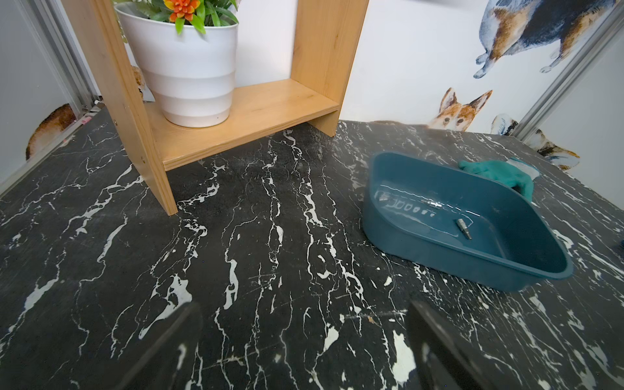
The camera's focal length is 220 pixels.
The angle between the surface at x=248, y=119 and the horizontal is 2°.
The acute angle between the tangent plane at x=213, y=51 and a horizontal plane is 81°.
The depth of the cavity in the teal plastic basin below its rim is 0.06 metres.
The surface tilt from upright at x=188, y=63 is 10°.
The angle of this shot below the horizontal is 43°.
